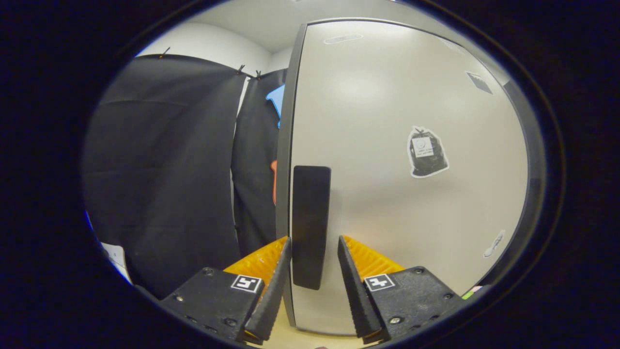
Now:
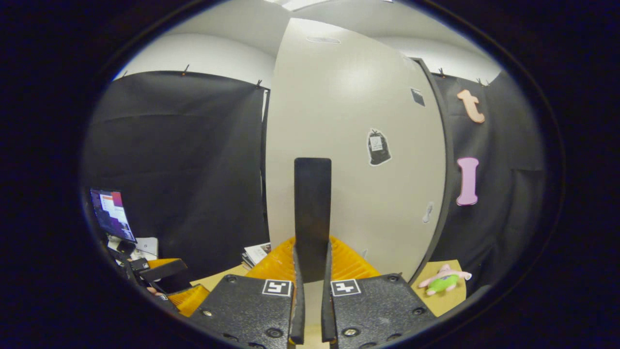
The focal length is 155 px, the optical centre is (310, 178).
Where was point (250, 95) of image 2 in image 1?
[227, 82]
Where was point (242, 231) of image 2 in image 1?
[211, 243]
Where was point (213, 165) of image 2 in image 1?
[177, 164]
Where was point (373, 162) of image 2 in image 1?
moved
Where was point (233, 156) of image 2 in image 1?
[198, 154]
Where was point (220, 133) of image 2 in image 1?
[188, 125]
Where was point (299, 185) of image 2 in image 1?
moved
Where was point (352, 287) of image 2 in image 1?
on the gripper
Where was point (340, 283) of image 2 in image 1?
on the gripper
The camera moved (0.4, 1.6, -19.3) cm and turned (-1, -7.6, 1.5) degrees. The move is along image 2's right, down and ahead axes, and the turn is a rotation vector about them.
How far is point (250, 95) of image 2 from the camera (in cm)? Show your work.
Same point in image 1: (227, 82)
Lens distortion: too large to triangulate
Depth ≈ 98.5 cm
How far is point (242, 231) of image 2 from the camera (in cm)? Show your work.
Same point in image 1: (211, 243)
Lens distortion: too large to triangulate
Depth ≈ 84.8 cm
